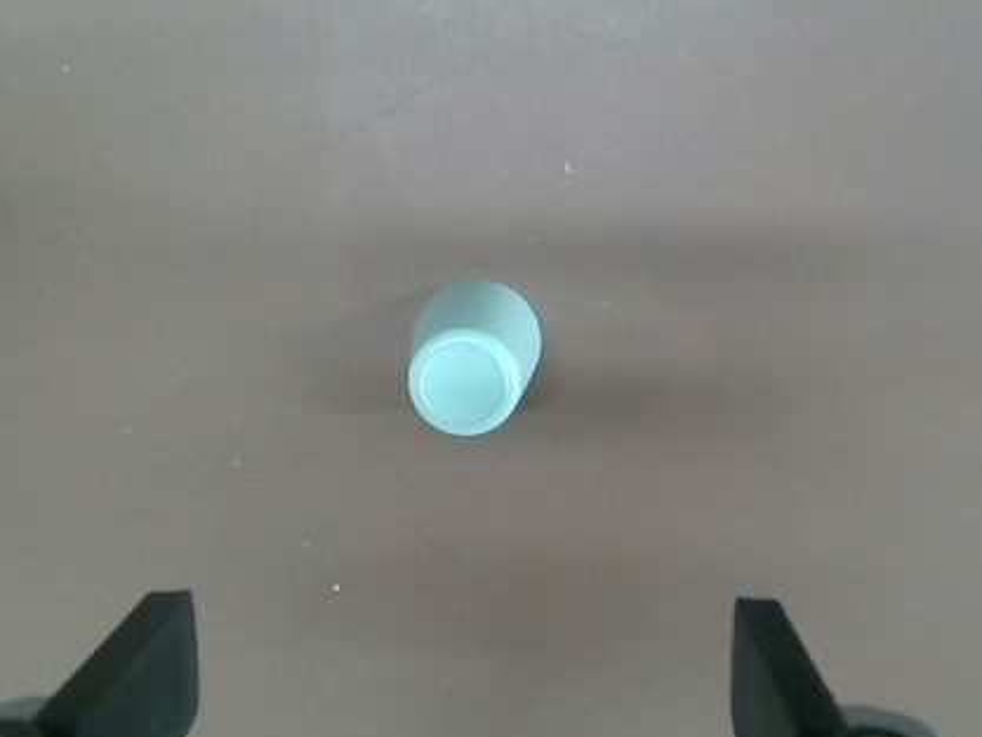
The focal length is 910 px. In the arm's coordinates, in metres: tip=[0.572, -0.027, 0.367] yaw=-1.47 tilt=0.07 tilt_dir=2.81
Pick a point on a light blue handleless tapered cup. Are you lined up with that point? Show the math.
Light blue handleless tapered cup: pixel (476, 340)
Where the gripper would land: (526, 276)
Offset right in the picture: about -0.023 m
Offset up in the picture: about -0.017 m
Picture right, in the arm's axes = (cos(yaw), sin(yaw)) = (cos(-1.47), sin(-1.47)) = (0.101, -0.995)
Picture up, in the arm's axes = (-sin(yaw), cos(yaw)) = (0.995, 0.101)
Move = offset right * picture right + offset up * picture up = -0.023 * (0.101, -0.995) + (-0.017) * (0.995, 0.101) = (-0.019, 0.021) m
Target = tip + move = (0.572, -0.027) + (-0.019, 0.021) = (0.553, -0.006) m
Distance to move = sqrt((-0.019)^2 + 0.021^2) = 0.028 m
Lined up (within 0.02 m)? 0.028 >= 0.02, so no
